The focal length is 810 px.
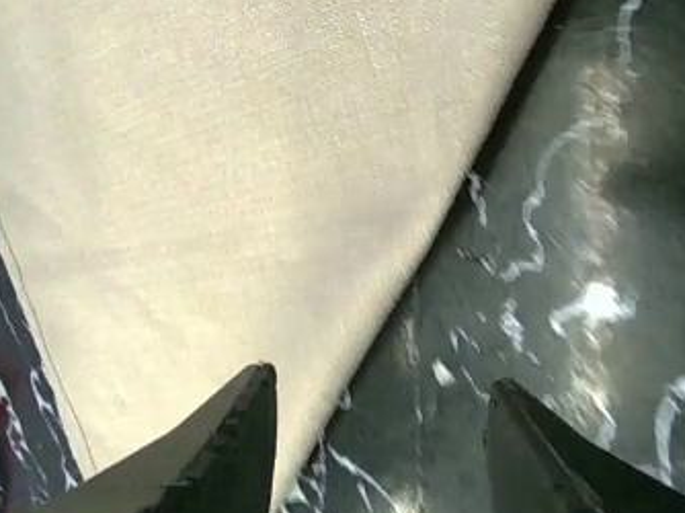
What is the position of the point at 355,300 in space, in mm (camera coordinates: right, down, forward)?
(4, 13, 239)

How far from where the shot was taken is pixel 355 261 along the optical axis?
0.24 metres

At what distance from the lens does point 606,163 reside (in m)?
0.18

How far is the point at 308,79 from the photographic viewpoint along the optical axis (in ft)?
0.75

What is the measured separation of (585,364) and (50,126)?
22.3 centimetres

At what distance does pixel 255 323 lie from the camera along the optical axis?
0.899 feet

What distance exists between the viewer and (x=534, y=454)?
10.0 centimetres

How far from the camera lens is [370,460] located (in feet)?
0.86

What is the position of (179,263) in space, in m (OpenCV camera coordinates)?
(-0.058, 0.003, 0.292)

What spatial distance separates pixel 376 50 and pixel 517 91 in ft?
0.13

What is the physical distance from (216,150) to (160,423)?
130 mm

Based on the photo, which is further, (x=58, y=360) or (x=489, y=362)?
(x=58, y=360)

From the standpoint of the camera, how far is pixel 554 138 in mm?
189

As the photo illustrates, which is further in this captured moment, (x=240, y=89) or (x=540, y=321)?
(x=240, y=89)

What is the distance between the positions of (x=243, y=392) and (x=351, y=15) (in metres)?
0.12

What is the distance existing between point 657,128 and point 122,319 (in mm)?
226

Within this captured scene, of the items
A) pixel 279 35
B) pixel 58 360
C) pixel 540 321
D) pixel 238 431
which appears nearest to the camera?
pixel 238 431

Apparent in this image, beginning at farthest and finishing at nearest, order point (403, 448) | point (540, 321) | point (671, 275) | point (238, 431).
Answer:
point (403, 448)
point (540, 321)
point (671, 275)
point (238, 431)

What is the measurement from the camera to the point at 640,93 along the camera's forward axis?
0.570ft

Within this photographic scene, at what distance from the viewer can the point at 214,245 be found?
0.907ft

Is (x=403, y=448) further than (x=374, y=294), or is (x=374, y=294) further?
(x=403, y=448)

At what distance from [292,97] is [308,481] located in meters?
0.14

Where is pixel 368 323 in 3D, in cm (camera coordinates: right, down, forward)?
(0.8, 2.0, 23.5)
